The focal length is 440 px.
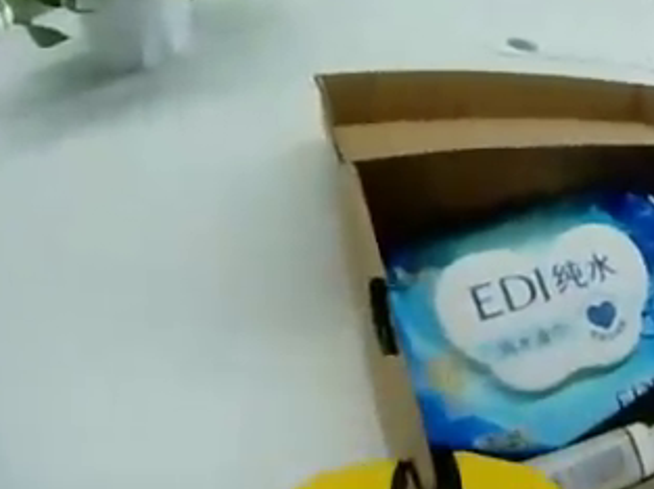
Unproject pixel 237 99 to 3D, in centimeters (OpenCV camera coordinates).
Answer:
(-9.1, -13.7, 40.4)

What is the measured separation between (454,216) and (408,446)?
12.2cm

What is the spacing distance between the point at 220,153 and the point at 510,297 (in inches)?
9.91

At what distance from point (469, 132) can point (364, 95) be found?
0.083 m

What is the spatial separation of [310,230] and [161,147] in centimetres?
17.6

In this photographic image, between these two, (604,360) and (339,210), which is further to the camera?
(339,210)

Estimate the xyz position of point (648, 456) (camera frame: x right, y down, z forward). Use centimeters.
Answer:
(13.4, 9.3, 13.6)

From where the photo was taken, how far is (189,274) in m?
0.266

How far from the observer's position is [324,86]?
0.311 m

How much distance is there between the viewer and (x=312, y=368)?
21.9cm

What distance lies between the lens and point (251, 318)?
9.50 inches

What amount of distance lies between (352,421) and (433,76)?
0.830ft

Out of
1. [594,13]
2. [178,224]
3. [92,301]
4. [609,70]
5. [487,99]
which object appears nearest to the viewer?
[92,301]

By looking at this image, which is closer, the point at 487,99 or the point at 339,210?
the point at 339,210

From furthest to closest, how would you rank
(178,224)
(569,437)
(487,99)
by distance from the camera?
(487,99)
(178,224)
(569,437)

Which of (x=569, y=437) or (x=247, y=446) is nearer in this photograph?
(x=569, y=437)

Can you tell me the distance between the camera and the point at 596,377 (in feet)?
0.534

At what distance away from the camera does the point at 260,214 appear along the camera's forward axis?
295mm

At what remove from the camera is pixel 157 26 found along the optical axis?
45.3cm

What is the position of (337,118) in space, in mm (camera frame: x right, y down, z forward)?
(5, -94, 321)

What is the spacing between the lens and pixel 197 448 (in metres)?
0.195

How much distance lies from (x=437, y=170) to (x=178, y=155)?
0.240 m

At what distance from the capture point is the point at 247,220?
11.52 inches
